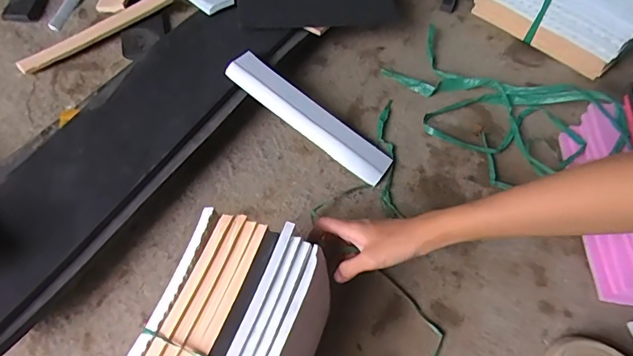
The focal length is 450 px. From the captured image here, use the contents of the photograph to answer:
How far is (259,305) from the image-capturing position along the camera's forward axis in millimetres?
411

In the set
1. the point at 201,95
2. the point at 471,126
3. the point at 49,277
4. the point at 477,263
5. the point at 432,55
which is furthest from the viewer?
the point at 432,55

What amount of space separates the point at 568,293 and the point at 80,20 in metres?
0.931

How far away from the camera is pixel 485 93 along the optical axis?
803 mm

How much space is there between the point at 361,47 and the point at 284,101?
0.270 meters

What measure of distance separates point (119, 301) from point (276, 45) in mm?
466

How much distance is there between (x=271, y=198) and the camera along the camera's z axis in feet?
2.129

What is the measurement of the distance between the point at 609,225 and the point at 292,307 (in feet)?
0.865

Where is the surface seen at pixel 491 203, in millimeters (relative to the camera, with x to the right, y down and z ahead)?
(151, 22, 387)

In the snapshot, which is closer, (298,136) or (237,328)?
(237,328)

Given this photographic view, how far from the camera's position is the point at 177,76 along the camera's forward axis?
69.1 cm

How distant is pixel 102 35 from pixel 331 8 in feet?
1.368

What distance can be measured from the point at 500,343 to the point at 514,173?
0.276 meters

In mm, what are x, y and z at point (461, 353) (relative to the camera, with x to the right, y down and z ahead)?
(175, 212, 542)

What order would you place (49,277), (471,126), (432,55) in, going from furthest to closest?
1. (432,55)
2. (471,126)
3. (49,277)

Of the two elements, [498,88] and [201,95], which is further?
[498,88]

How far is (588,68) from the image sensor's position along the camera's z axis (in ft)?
2.883

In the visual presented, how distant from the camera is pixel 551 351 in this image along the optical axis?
20.63 inches

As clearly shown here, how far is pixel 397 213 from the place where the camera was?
2.131 ft

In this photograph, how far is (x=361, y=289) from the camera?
0.574 meters

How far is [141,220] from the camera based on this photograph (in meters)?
0.621

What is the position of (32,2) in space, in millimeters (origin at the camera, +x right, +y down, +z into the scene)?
(-531, -329, 841)

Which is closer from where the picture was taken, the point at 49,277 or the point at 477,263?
the point at 49,277
